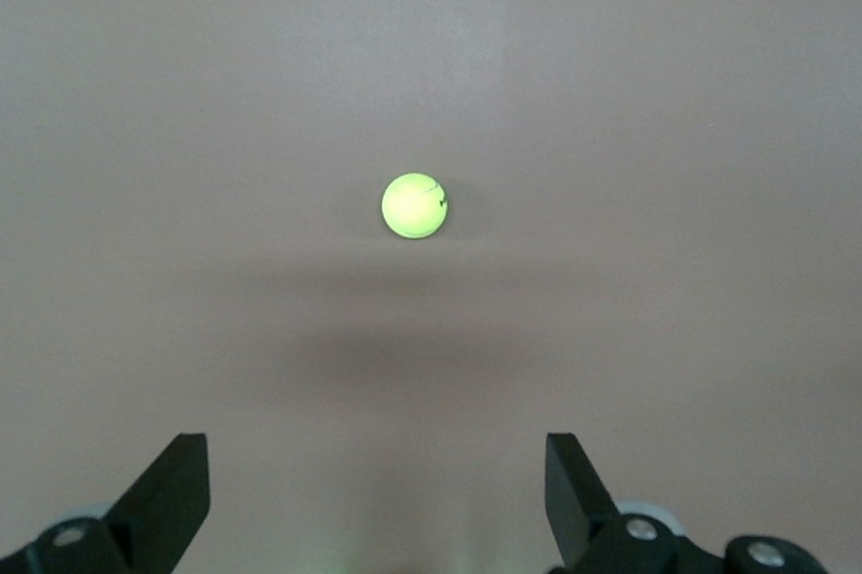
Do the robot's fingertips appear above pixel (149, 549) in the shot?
yes
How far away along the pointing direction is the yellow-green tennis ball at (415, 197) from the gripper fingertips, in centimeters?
38.5 cm
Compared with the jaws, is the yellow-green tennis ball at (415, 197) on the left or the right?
right
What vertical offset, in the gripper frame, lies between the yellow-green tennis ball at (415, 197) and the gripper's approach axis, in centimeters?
up: 5.5 cm
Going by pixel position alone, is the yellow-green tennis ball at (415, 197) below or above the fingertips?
above
